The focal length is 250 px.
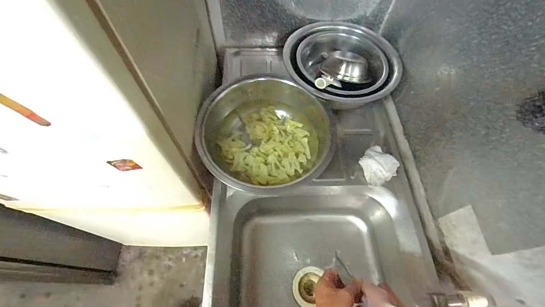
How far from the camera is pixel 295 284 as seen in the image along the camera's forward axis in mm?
693

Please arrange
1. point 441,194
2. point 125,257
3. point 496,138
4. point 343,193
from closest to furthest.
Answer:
point 496,138 → point 441,194 → point 343,193 → point 125,257

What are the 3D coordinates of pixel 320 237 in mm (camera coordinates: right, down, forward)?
(148, 256, 753)

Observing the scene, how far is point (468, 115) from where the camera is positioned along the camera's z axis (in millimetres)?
482

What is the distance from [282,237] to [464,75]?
59.8 cm

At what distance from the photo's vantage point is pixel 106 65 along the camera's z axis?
0.856 ft

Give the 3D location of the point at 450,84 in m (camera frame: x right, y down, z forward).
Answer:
(0.383, -0.148, 0.531)

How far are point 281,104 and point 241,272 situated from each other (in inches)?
18.95

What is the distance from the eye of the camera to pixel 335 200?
30.11 inches

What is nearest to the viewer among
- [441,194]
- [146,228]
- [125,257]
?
[441,194]

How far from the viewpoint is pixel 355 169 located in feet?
2.213

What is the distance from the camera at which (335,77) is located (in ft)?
2.466

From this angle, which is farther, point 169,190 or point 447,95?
point 169,190

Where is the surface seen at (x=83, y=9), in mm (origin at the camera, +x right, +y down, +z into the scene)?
(-175, -133, 229)

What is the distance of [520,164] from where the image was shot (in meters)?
0.381

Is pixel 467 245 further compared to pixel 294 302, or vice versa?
pixel 294 302

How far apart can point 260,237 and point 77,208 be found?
0.613 metres

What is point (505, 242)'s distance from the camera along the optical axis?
1.309 ft

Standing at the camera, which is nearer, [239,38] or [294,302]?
[294,302]

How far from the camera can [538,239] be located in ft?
1.168

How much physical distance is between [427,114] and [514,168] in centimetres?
24.7

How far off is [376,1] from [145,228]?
1197 mm

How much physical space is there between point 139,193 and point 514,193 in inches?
43.16
